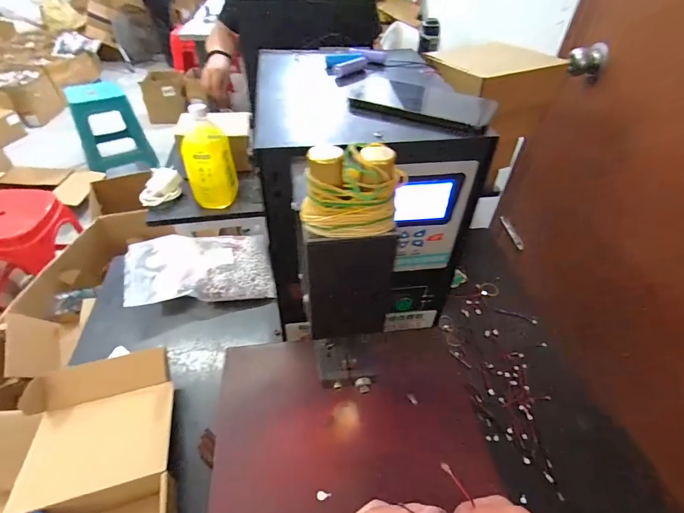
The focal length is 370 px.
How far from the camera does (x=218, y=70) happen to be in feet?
3.45

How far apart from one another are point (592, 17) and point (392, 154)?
85.5cm

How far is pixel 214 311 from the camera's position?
0.70 m

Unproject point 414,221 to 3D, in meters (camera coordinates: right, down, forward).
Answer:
(0.082, -0.040, 0.421)

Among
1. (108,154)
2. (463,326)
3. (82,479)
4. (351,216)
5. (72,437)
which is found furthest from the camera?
(108,154)

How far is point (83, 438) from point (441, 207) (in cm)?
52.8

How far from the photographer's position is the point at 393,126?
36.5cm

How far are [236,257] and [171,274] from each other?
119 millimetres

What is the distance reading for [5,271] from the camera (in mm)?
1551

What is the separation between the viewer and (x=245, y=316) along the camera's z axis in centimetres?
64.0

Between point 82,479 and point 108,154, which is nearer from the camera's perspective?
point 82,479

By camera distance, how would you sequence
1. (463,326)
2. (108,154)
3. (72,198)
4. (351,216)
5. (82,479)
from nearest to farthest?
(351,216) → (82,479) → (463,326) → (72,198) → (108,154)

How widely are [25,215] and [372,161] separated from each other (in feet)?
5.29

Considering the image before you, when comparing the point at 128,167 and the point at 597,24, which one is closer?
the point at 597,24

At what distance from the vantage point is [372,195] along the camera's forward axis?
0.24 m

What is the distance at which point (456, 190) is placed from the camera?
1.297ft

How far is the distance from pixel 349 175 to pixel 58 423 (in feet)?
1.75

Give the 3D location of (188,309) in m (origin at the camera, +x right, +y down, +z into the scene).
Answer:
(-0.289, 0.099, 0.696)

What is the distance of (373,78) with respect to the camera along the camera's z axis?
449 mm

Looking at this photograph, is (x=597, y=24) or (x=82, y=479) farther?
(x=597, y=24)

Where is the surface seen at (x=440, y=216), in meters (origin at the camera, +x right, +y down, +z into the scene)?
(0.110, -0.045, 0.415)

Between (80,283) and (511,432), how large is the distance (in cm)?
131.7

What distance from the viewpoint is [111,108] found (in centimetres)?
219.3
